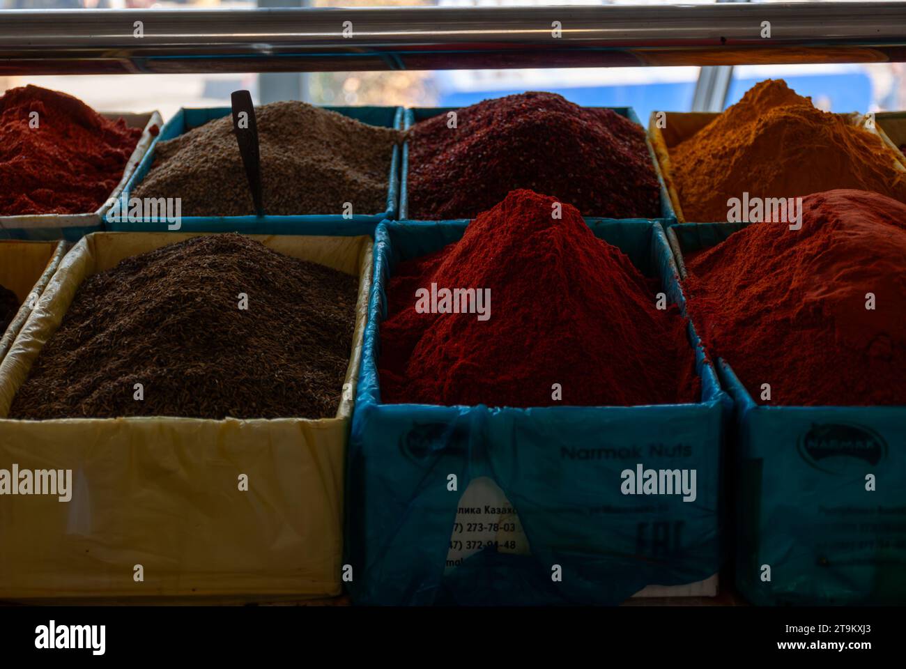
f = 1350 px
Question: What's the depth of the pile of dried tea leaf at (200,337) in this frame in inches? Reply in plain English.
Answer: In this image, the depth of the pile of dried tea leaf at (200,337) is roughly 46.3 inches.

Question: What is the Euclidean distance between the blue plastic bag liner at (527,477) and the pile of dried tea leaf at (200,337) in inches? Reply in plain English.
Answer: The blue plastic bag liner at (527,477) and the pile of dried tea leaf at (200,337) are 12.5 inches apart.

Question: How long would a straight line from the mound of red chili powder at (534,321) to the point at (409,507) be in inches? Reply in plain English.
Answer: The distance separating the mound of red chili powder at (534,321) and the point at (409,507) is roughly 7.6 inches.

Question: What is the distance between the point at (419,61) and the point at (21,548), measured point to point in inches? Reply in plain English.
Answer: From the point at (419,61) to the point at (21,548) it is 19.9 inches.

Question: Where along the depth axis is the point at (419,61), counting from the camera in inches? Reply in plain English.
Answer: The point at (419,61) lies at roughly 42.4 inches from the camera.

